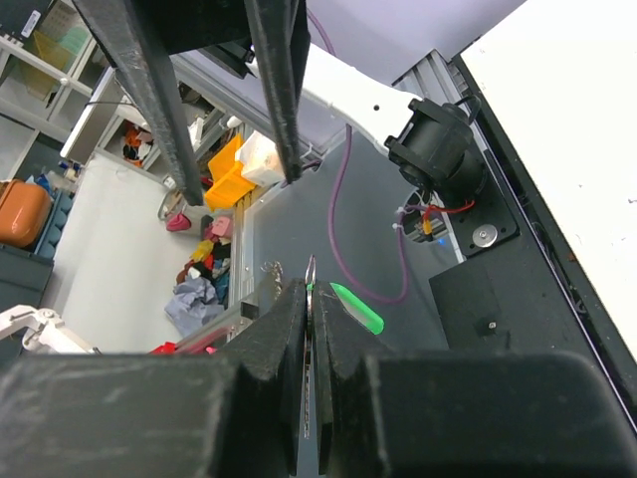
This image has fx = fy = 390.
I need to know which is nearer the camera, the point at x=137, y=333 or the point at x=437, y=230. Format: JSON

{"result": "point at x=437, y=230"}

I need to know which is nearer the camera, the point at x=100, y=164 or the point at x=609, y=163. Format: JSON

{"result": "point at x=609, y=163"}

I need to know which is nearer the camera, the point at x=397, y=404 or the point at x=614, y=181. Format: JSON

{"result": "point at x=397, y=404"}

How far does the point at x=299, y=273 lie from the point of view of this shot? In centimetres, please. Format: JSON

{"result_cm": 70.8}

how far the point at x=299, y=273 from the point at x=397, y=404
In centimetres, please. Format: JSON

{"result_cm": 68.0}

